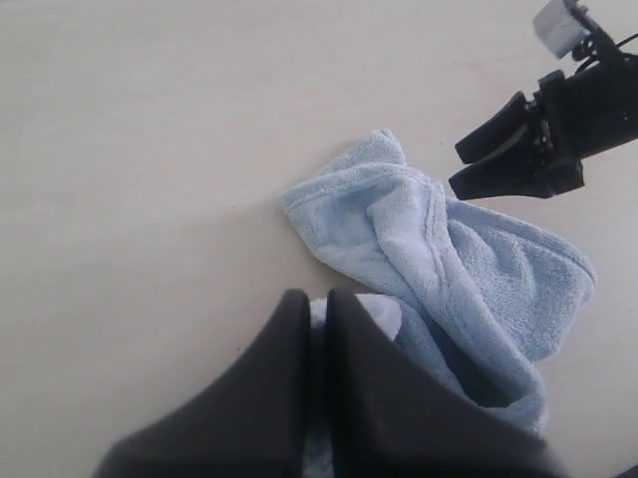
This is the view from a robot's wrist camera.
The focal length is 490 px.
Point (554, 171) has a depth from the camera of 0.378 meters.
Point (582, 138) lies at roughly 0.367 meters from the camera.
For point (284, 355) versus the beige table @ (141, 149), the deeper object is the beige table @ (141, 149).
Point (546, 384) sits 0.411 meters from the camera.
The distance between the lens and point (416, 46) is 0.645 meters.
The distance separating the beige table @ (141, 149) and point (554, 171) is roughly 0.386 meters.
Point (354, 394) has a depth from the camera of 0.074 meters.
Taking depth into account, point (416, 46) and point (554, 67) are 0.183 meters apart.
